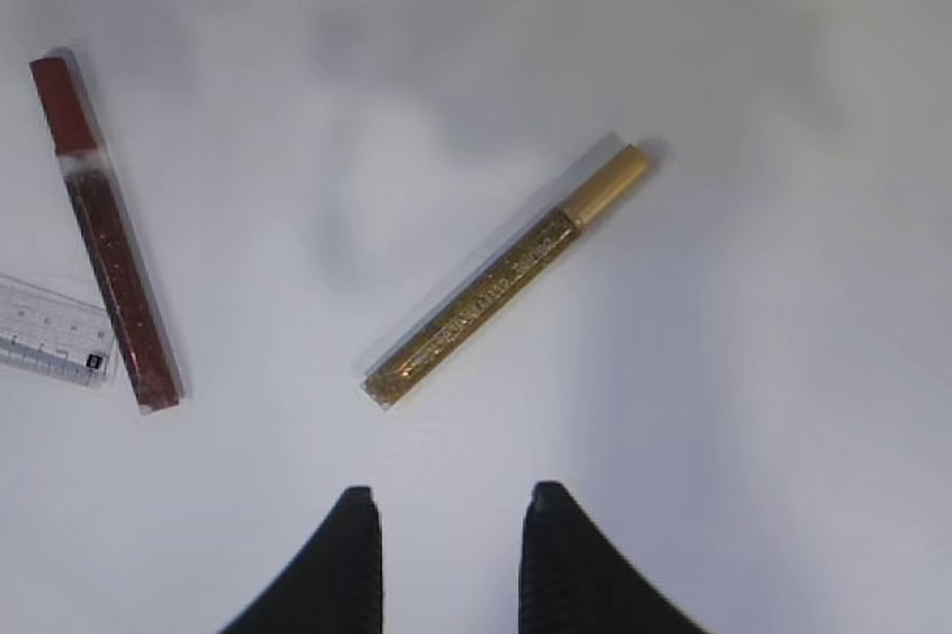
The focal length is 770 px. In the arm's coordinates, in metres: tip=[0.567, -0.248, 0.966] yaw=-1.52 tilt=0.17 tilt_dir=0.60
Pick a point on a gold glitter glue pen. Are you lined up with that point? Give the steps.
Gold glitter glue pen: at (556, 230)
Where the gripper would land: (477, 290)
Error right in the picture: about 0.028 m
Error up in the picture: about 0.022 m
Picture right, in the arm's axes = (cos(yaw), sin(yaw)) = (cos(-1.52), sin(-1.52)) = (0.051, -0.999)
Picture up, in the arm's axes = (-sin(yaw), cos(yaw)) = (0.999, 0.051)
Move = error right * picture right + error up * picture up = 0.028 * (0.051, -0.999) + 0.022 * (0.999, 0.051) = (0.023, -0.027) m
Goal = tip + move = (0.567, -0.248) + (0.023, -0.027) = (0.590, -0.275) m
Distance to move = sqrt(0.023^2 + (-0.027)^2) = 0.035 m
Lined up (within 0.02 m)? 0.035 >= 0.02, so no
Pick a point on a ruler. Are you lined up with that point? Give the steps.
Ruler: at (10, 321)
Where the gripper would land: (477, 290)
Error right in the picture: about -0.179 m
Error up in the picture: about -0.017 m
Picture right, in the arm's axes = (cos(yaw), sin(yaw)) = (cos(-1.52), sin(-1.52)) = (0.051, -0.999)
Picture up, in the arm's axes = (-sin(yaw), cos(yaw)) = (0.999, 0.051)
Move = error right * picture right + error up * picture up = -0.179 * (0.051, -0.999) + (-0.017) * (0.999, 0.051) = (-0.026, 0.178) m
Goal = tip + move = (0.567, -0.248) + (-0.026, 0.178) = (0.541, -0.070) m
Distance to move = sqrt((-0.026)^2 + 0.178^2) = 0.180 m
Lined up (within 0.02 m)? 0.180 >= 0.02, so no
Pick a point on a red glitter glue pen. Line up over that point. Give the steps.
Red glitter glue pen: at (86, 172)
Where the gripper would land: (477, 290)
Error right in the picture: about -0.142 m
Error up in the picture: about 0.039 m
Picture right, in the arm's axes = (cos(yaw), sin(yaw)) = (cos(-1.52), sin(-1.52)) = (0.051, -0.999)
Picture up, in the arm's axes = (-sin(yaw), cos(yaw)) = (0.999, 0.051)
Move = error right * picture right + error up * picture up = -0.142 * (0.051, -0.999) + 0.039 * (0.999, 0.051) = (0.032, 0.144) m
Goal = tip + move = (0.567, -0.248) + (0.032, 0.144) = (0.599, -0.104) m
Distance to move = sqrt(0.032^2 + 0.144^2) = 0.148 m
Lined up already (within 0.02 m)? 0.148 >= 0.02, so no
